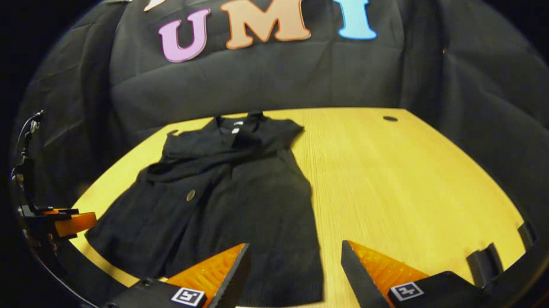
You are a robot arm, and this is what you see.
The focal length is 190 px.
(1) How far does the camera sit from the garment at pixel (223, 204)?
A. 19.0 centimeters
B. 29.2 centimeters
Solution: B.
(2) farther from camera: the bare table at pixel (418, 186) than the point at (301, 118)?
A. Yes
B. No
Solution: B.
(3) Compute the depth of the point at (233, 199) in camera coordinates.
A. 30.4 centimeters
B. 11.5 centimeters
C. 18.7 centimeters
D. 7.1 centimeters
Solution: A.
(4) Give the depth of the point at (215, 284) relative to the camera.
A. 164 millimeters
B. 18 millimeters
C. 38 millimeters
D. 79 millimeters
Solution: D.
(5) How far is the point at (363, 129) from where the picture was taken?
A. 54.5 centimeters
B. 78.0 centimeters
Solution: A.
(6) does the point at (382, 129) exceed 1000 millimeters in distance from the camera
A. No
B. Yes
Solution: A.
